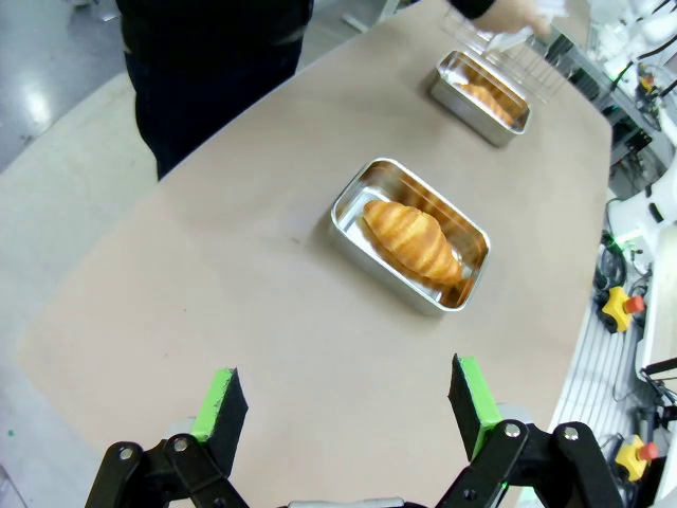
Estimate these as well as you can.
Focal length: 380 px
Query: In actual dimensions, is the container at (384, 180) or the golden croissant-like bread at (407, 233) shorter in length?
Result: the golden croissant-like bread
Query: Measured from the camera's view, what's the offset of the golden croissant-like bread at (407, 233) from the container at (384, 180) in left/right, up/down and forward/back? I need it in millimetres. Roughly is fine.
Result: 23 mm to the right; 68 mm down; 27 mm back
